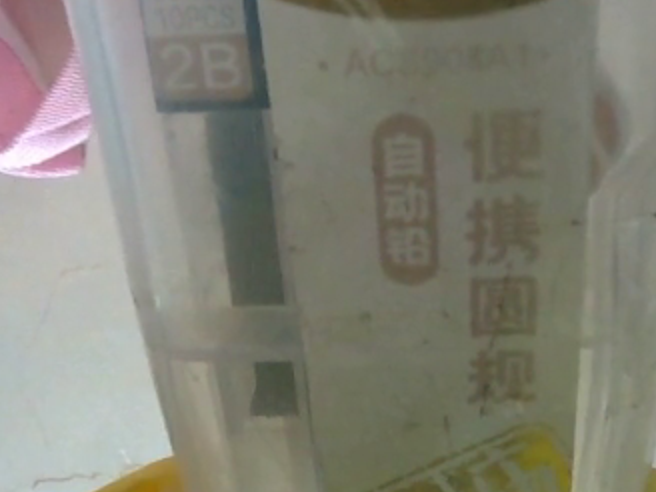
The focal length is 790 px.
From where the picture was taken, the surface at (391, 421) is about 74 millimeters away.
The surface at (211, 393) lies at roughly 78 millimeters from the camera.
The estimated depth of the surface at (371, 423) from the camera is 74 millimeters.
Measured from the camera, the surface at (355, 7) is 63 millimeters away.
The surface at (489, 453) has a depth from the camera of 74 millimeters.
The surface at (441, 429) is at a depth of 74 millimeters.
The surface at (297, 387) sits 75 millimeters from the camera.
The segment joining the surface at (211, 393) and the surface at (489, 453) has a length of 27 millimeters.
